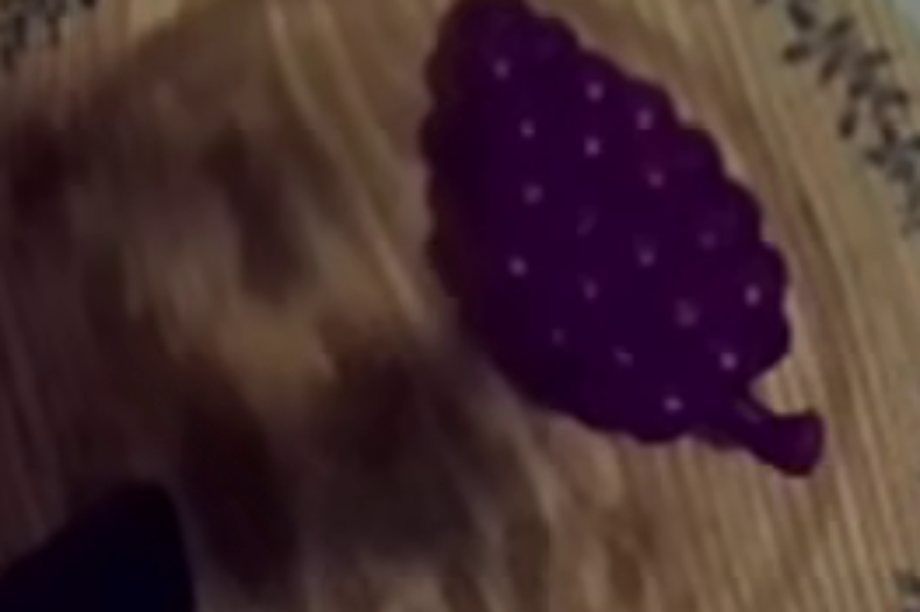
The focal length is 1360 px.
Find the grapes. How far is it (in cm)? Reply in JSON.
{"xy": [603, 229], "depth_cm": 37.2}
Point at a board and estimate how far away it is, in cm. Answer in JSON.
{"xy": [96, 299], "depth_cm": 35.0}
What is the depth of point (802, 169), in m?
0.381
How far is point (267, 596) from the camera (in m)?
0.346
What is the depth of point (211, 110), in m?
0.364
